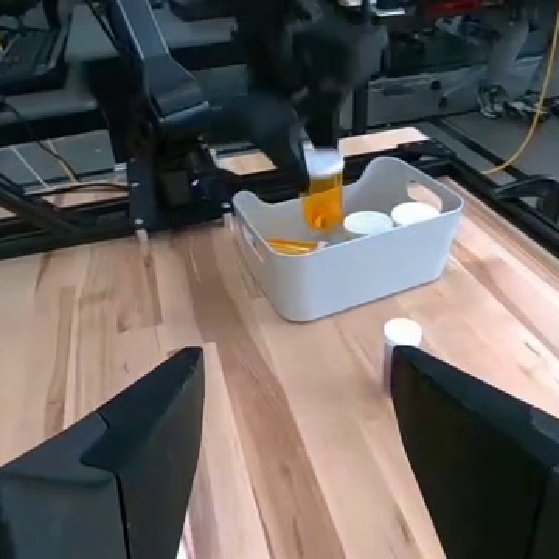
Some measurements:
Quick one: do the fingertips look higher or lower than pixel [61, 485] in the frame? Higher.
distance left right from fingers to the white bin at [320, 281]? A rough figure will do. Right by 4 centimeters.
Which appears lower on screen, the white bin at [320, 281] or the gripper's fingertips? The gripper's fingertips.
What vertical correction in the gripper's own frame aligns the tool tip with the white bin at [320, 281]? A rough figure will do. Down by 10 centimeters.
